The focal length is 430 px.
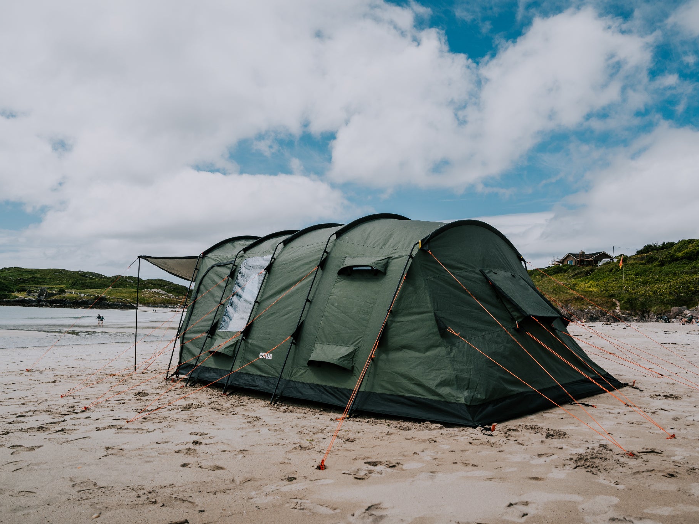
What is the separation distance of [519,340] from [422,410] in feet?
6.31

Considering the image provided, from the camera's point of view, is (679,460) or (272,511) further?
(679,460)

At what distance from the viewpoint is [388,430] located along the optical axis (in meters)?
5.42

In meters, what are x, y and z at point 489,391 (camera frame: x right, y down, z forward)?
(1.83, 1.69, 5.60)

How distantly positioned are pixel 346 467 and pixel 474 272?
379 centimetres

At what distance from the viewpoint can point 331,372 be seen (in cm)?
650

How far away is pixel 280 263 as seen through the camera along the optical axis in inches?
322

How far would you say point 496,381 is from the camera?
5.74 m

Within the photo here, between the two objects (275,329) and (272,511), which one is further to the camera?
(275,329)

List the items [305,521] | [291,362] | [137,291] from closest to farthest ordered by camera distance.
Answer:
[305,521] < [291,362] < [137,291]

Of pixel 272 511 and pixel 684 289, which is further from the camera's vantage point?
pixel 684 289

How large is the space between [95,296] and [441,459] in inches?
3543

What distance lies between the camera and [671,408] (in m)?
6.16

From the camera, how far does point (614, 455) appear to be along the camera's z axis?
424 centimetres

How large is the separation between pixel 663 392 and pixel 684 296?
27.2 meters

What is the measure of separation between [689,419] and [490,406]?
264cm

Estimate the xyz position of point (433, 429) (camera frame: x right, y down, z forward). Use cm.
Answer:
(105, 209, 538)

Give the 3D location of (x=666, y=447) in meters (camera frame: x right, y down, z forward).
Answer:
(3.35, 1.95, 4.45)

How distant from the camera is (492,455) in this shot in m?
4.41

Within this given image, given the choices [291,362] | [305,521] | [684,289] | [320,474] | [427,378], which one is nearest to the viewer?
[305,521]

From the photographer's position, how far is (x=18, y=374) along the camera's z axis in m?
10.4

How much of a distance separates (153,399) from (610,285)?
37848 mm

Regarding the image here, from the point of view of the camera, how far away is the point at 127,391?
843 cm
